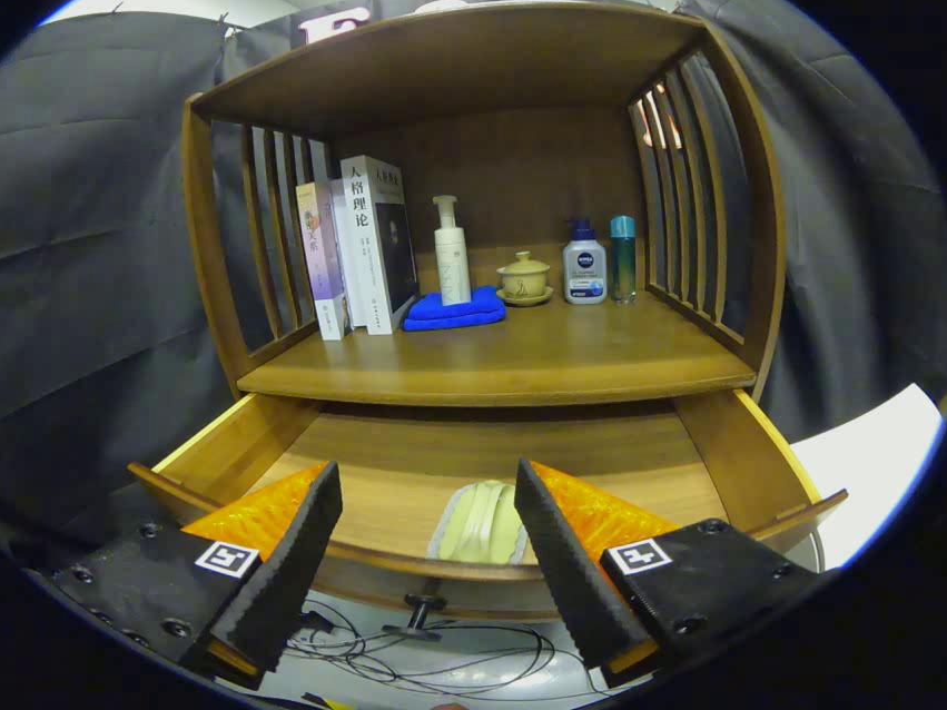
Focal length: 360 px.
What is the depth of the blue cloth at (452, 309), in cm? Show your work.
Real span ≈ 12.5 cm
Endpoints: (407, 315), (502, 303)
Apparent span = sqrt((502 - 407)^2 + (315 - 303)^2) = 96 px
Distance from the camera = focal length * real span / apparent span = 360 * 12.5 / 96 = 46.9 cm
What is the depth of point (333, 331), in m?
0.477
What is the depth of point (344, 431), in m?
0.443
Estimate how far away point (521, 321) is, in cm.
46.5
